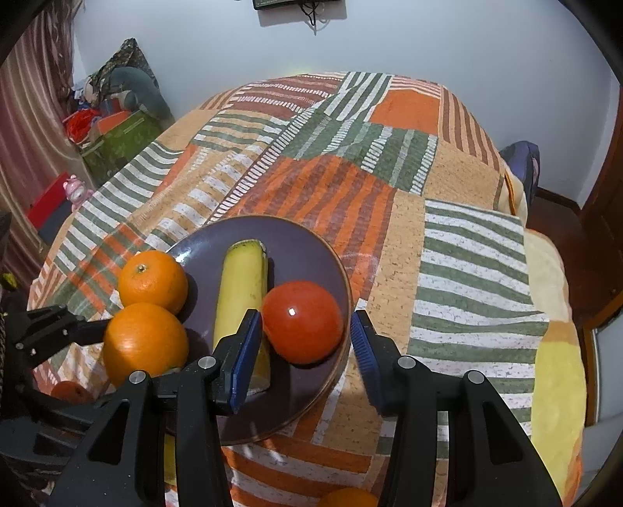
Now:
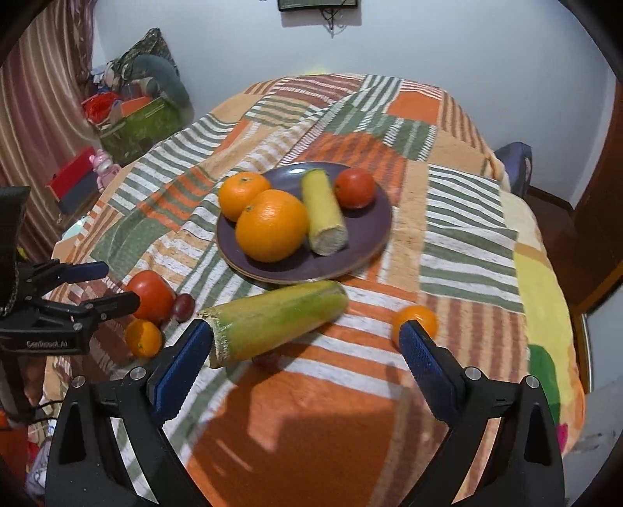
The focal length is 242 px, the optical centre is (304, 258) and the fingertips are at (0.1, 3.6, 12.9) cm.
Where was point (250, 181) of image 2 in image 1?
[146, 271]
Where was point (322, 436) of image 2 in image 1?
out of view
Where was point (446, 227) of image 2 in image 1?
[443, 337]
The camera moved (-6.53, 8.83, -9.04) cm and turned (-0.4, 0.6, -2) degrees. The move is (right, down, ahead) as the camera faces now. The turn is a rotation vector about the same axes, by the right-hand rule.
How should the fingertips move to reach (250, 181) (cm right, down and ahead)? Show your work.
In image 1: (146, 271)
Lens distortion: too large to triangulate
Estimated depth ≈ 24.6 cm
Right of the camera ≈ -5.9 cm
Down from the camera ≈ -8.3 cm
Offset = (right, down, depth) - fingertips = (-5.9, -8.3, 24.6) - (0.1, 3.6, 12.9) = (-6.0, -11.9, 11.7) cm
Would the fingertips close on that exact spot? no
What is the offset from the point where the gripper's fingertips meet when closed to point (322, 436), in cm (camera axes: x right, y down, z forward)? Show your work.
In image 1: out of view, so can't triangulate
Estimated depth ≈ 12.4 cm
Right of the camera ≈ 1.2 cm
Down from the camera ≈ 11.4 cm
Offset = (right, down, depth) - fingertips = (1.2, 11.4, 12.4) - (0.1, 3.6, 12.9) = (1.1, 7.8, -0.5) cm
Would the fingertips close on that exact spot? no
